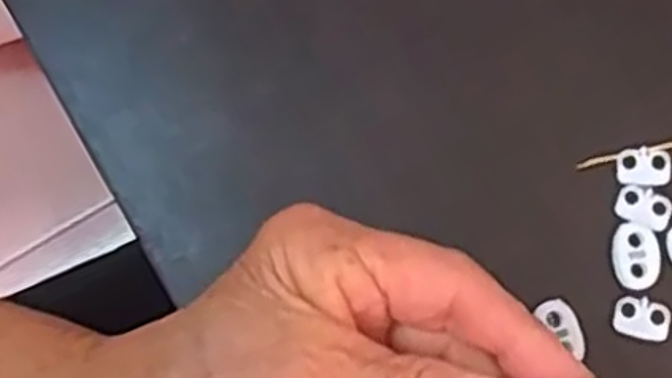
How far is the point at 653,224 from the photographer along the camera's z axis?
336mm

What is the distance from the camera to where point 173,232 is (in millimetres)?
350

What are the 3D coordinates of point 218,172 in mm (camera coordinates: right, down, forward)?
(-41, -6, 353)

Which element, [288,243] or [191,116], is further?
[191,116]

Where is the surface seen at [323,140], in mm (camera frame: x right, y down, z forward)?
(-4, -17, 356)

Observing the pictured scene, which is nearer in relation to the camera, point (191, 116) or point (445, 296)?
point (445, 296)

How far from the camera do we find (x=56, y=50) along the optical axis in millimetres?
360

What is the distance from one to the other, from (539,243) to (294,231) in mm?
109

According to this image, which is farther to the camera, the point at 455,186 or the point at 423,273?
the point at 455,186

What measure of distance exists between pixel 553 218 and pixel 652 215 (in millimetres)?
34

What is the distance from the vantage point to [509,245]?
0.342 metres

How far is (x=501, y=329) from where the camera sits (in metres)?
0.261

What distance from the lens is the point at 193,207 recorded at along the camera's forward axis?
35.1cm

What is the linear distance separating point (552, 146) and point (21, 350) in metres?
0.183

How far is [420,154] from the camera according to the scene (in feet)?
1.157

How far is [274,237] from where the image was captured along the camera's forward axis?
0.883 feet

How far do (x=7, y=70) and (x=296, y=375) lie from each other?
3.203 ft

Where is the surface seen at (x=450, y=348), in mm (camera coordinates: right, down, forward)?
(31, 43, 272)

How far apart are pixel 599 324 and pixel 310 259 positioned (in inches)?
4.72

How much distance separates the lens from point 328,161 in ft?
1.164

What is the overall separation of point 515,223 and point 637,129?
0.054m
